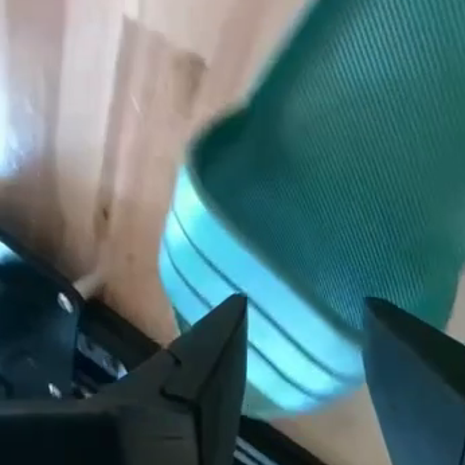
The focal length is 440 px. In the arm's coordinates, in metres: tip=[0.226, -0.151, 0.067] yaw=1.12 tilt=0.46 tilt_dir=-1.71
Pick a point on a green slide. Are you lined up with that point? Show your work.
Green slide: pixel (403, 186)
Spot straight below the gripper: (355, 249)
Error right in the picture ≈ 0.011 m
Error up in the picture ≈ 0.020 m
Picture right, in the arm's axes = (cos(yaw), sin(yaw)) = (cos(1.12), sin(1.12)) = (0.436, 0.900)
Picture up, in the arm's axes = (-sin(yaw), cos(yaw)) = (-0.900, 0.436)
Move = error right × picture right + error up × picture up = 0.011 × (0.436, 0.900) + 0.020 × (-0.900, 0.436) = (-0.013, 0.019) m
Goal = tip + move = (0.226, -0.151) + (-0.013, 0.019) = (0.213, -0.132) m
Length of the move = √((-0.013)² + 0.019²) = 0.023 m
Lined up (within 0.02 m)? 0.023 ≥ 0.02, so no
